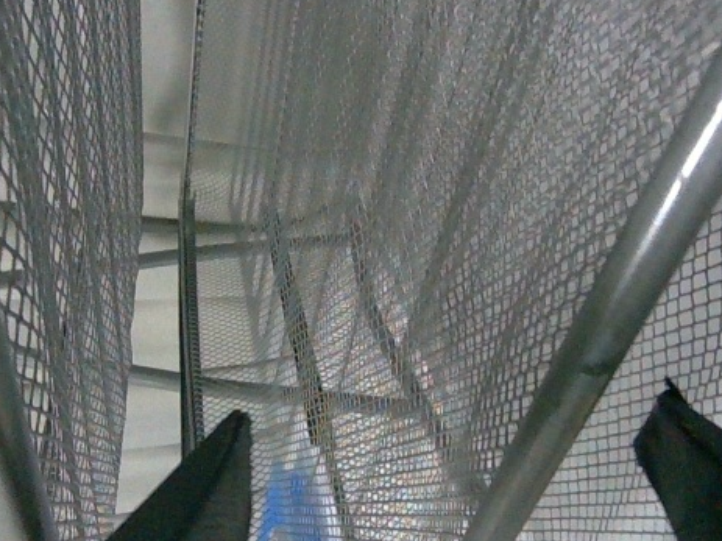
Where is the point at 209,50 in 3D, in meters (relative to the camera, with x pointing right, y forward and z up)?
(-0.090, 0.370, 0.130)

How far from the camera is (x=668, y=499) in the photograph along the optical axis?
0.302 ft

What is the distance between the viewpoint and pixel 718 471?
3.15 inches

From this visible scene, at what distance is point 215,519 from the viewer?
0.265 feet

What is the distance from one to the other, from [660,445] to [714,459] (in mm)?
12

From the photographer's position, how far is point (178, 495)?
7.8 centimetres

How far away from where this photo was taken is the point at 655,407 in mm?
93

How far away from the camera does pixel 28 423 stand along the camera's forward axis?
90mm

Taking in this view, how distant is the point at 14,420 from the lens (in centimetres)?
8.5

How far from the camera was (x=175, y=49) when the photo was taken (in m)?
0.371

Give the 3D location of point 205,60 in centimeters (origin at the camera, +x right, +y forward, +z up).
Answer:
(-9.3, 37.2, 12.5)

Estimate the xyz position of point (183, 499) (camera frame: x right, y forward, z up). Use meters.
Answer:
(-0.022, 0.077, -0.028)

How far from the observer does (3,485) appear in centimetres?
8.8
